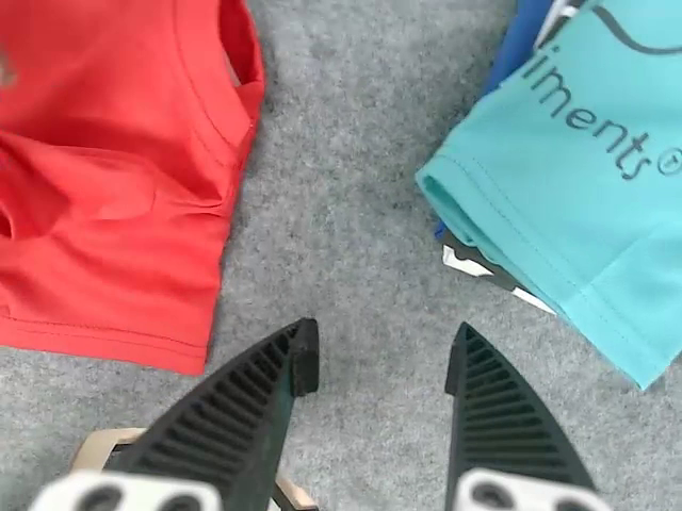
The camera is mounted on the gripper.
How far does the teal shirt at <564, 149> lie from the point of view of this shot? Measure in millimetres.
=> roughly 203 millimetres
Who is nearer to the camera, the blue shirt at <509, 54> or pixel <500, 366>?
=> pixel <500, 366>
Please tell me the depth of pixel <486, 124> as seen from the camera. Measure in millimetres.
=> roughly 201 millimetres
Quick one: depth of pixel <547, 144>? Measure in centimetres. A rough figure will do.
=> roughly 20 centimetres
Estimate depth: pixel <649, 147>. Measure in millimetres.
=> roughly 204 millimetres
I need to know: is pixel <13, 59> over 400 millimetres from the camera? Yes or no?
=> no
